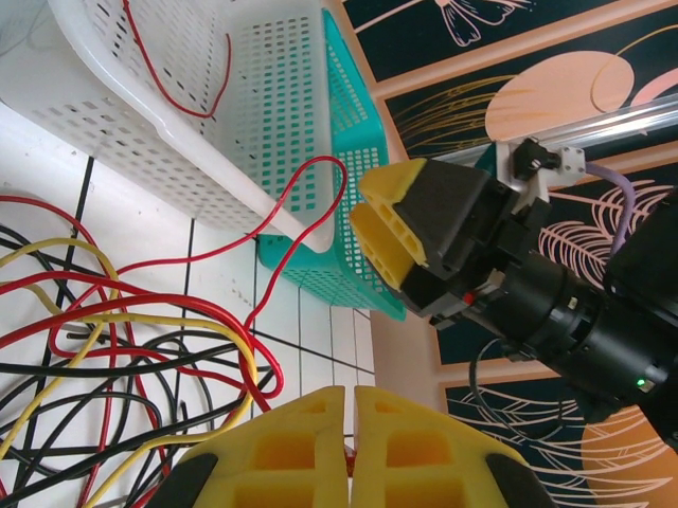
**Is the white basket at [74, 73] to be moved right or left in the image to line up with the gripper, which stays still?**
right

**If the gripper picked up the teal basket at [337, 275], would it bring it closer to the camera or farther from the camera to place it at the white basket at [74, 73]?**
closer

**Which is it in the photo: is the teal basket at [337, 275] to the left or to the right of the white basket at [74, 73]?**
right

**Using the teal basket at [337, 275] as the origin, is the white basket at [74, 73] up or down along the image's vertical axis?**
up

